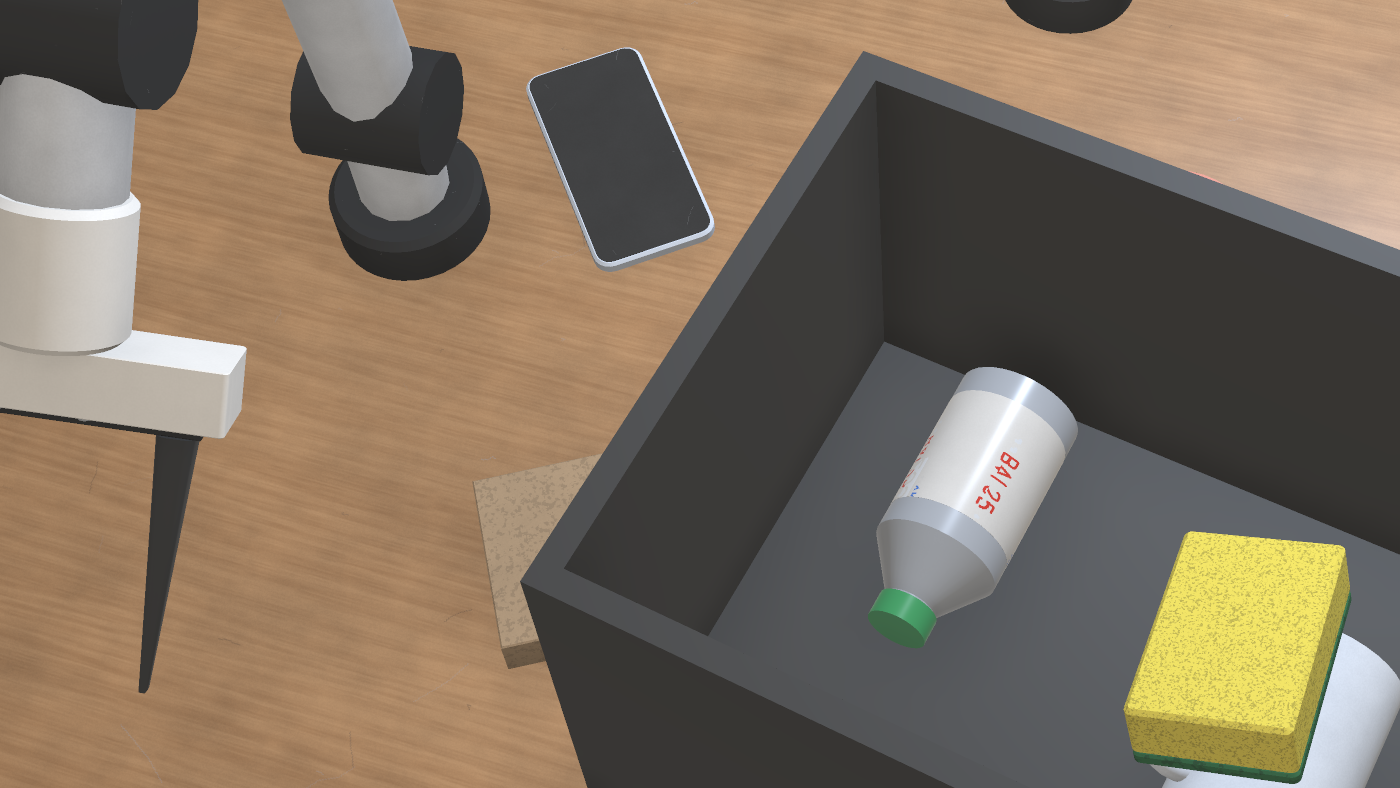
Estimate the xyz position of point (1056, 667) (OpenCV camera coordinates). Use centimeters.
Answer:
(17.2, 13.2, 114.1)

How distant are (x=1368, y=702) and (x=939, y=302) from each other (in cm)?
28.9

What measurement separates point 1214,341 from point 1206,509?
0.12 m

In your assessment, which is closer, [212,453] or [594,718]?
[594,718]

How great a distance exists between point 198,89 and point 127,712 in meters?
0.39

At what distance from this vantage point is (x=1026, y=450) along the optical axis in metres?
1.14

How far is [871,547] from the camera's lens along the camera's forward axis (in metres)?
1.18

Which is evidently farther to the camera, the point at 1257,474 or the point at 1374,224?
the point at 1374,224

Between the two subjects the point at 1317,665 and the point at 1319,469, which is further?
the point at 1319,469

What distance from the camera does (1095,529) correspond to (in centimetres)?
117.8

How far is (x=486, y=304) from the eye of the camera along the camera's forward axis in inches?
50.54

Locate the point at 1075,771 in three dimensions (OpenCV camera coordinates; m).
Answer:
(0.176, 0.177, 1.113)

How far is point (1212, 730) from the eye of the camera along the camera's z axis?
0.97 meters

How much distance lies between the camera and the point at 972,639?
1.15 metres

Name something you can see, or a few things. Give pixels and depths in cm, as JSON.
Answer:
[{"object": "bottle", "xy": [968, 500], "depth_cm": 112.2}]

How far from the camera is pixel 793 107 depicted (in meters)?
1.34

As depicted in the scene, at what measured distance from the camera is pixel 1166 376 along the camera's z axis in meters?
1.14

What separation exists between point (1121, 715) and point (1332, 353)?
203mm
